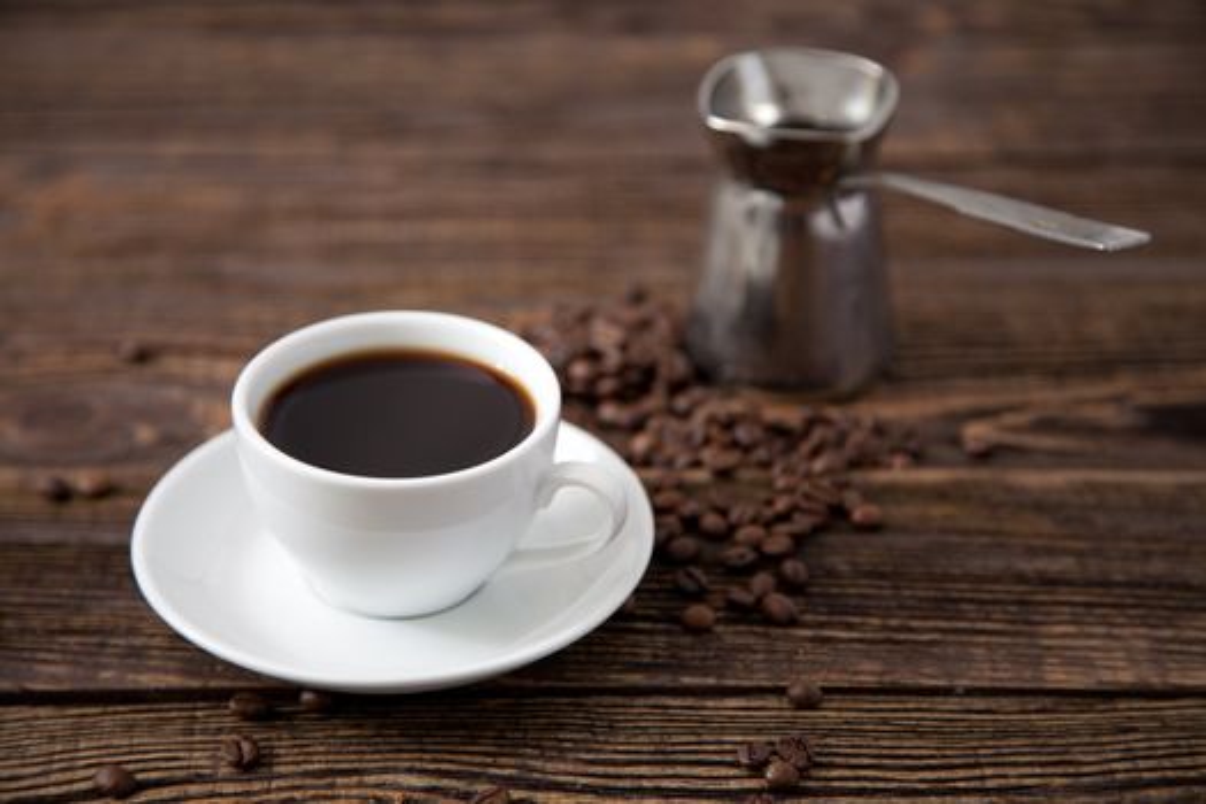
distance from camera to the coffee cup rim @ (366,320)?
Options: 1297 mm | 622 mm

622 mm

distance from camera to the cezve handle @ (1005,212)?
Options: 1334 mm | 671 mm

671 mm

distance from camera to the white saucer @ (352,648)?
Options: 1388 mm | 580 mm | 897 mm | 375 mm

580 mm

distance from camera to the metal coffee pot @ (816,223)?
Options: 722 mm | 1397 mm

722 mm

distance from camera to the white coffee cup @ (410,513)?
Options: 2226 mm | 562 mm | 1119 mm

562 mm

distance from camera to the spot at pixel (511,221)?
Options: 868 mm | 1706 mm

868 mm

